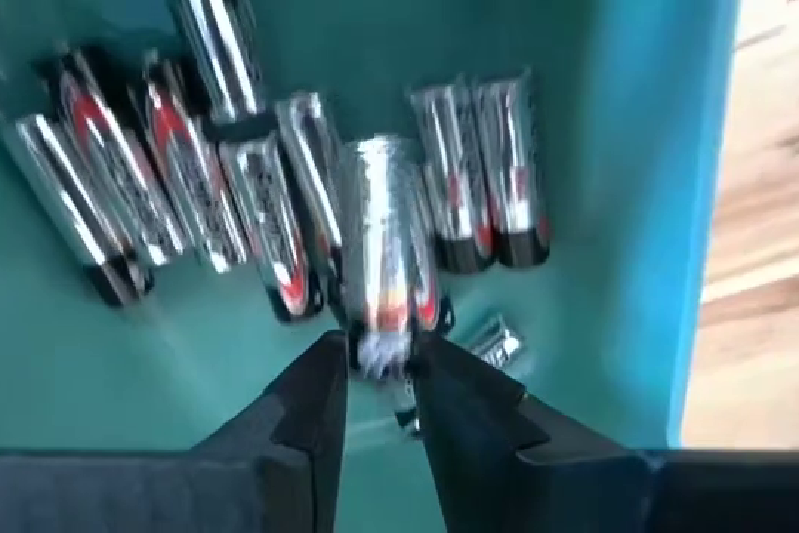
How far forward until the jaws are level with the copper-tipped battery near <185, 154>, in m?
Around 0.009 metres forward.
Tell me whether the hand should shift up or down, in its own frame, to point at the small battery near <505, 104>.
Shift up.
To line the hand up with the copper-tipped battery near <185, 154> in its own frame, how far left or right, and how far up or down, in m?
Shift 0.044 metres left and 0.044 metres up.
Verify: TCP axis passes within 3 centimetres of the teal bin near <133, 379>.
No.
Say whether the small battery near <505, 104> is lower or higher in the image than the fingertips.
In the image, the small battery near <505, 104> appears higher than the fingertips.
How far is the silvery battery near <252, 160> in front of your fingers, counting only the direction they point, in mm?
9 millimetres in the pointing direction.
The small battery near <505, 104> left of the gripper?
No.
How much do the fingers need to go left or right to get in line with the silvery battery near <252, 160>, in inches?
Close to 1.2 inches left.
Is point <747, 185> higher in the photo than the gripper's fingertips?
Yes.
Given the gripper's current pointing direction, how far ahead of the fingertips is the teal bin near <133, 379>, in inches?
The teal bin near <133, 379>: 0.9 inches.
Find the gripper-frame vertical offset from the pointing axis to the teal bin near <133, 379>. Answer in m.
Move 0.021 metres down.
